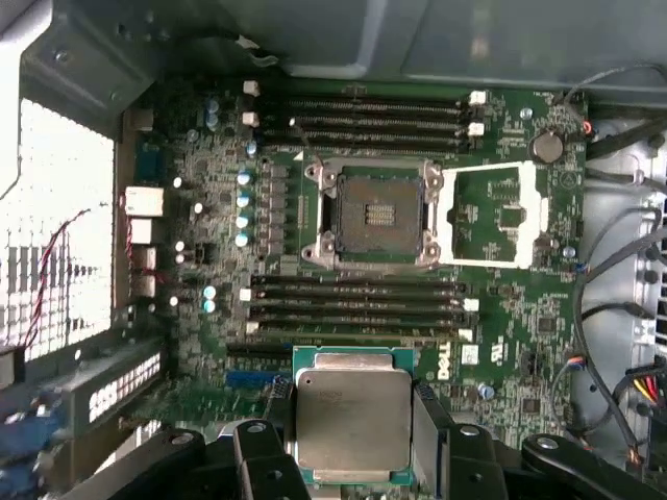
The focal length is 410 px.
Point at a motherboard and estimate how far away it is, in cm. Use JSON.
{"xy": [346, 214], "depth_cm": 28.3}
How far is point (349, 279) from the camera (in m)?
0.286
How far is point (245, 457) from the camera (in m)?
0.091
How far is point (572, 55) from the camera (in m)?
0.238
